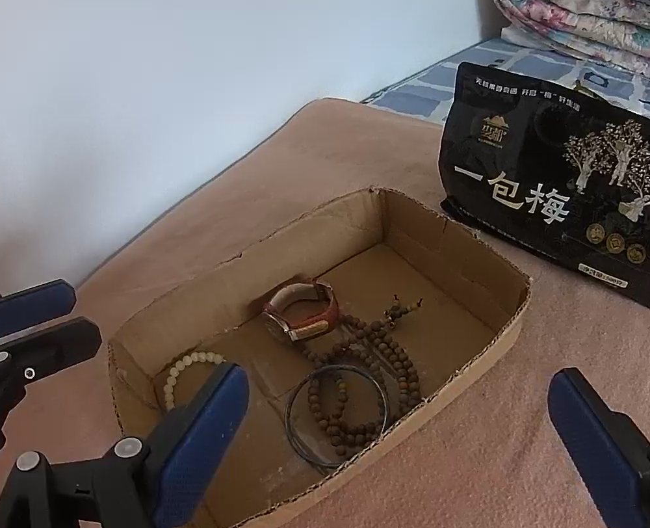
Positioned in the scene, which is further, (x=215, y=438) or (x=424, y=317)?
(x=424, y=317)

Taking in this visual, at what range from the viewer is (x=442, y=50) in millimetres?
808

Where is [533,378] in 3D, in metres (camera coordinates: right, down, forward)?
(0.143, 0.082, 0.244)

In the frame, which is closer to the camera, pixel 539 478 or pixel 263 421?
pixel 539 478

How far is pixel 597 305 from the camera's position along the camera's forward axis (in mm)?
272

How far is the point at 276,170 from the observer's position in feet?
1.622

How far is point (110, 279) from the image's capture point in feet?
1.320

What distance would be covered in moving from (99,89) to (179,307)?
0.873 feet

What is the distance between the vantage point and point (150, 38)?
370 mm

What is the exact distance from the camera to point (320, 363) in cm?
27.5

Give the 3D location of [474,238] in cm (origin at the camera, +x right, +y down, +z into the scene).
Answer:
(10.3, -1.7, 26.3)

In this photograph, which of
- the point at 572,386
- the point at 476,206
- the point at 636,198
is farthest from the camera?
the point at 476,206

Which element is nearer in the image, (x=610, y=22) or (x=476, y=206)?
(x=476, y=206)

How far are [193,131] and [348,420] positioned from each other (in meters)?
0.394

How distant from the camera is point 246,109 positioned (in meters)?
0.517

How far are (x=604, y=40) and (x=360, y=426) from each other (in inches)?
39.79

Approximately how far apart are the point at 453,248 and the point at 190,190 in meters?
0.359

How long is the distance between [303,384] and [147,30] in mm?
401

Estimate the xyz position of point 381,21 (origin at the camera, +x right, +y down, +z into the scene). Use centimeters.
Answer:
(8.6, -44.1, 62.6)

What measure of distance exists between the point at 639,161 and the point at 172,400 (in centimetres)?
39.5

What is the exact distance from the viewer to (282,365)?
0.288 meters

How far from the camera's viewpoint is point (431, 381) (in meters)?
0.255

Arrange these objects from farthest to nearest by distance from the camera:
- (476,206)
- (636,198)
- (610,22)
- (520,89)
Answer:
(610,22) > (476,206) > (520,89) > (636,198)
